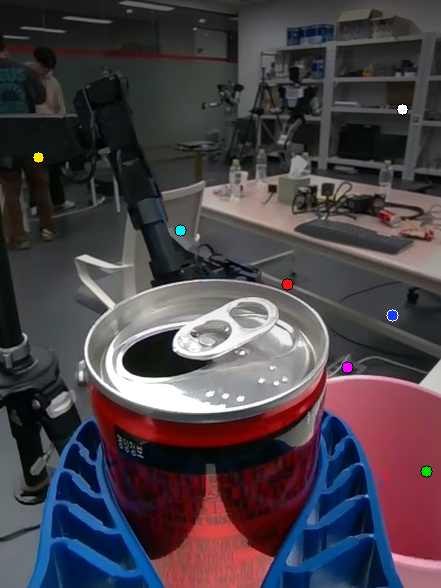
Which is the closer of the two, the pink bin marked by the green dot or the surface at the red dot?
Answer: the pink bin marked by the green dot
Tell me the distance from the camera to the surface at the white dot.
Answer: about 20.5 ft
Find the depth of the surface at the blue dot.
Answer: about 8.8 ft
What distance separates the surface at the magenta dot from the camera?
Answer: about 7.4 ft
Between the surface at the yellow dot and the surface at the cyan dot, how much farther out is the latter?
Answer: about 4.8 ft
